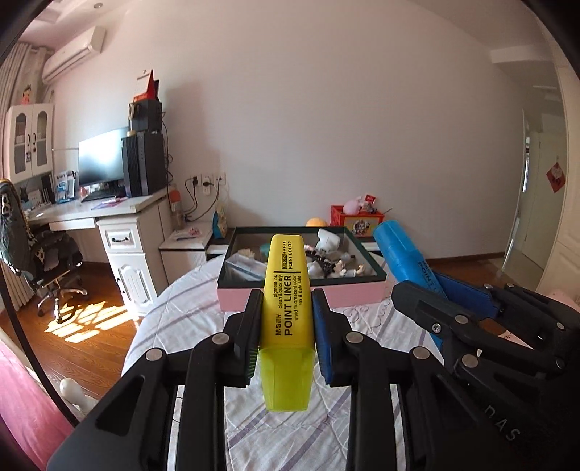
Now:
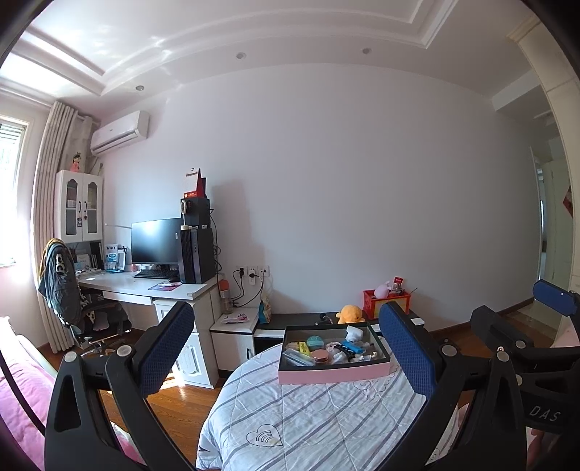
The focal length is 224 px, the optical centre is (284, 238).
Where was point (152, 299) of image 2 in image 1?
[96, 220]
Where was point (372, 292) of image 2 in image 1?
[340, 207]
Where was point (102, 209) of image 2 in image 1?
[52, 137]
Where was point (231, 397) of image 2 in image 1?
[151, 334]
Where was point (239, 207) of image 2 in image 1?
[195, 109]
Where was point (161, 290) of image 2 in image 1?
[104, 208]
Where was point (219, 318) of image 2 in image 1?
[170, 235]
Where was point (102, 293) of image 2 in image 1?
[49, 226]
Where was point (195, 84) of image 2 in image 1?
out of view
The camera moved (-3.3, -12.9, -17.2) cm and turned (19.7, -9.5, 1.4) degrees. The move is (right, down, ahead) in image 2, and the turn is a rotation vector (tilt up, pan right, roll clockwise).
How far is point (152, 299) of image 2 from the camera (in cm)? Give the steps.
Same point in image 1: (96, 220)
Lens distortion: too large to triangulate
Depth by eye ≈ 119.8 cm
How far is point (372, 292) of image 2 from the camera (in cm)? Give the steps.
Same point in image 1: (340, 207)
Lens distortion: too large to triangulate
Depth by eye ≈ 159.5 cm
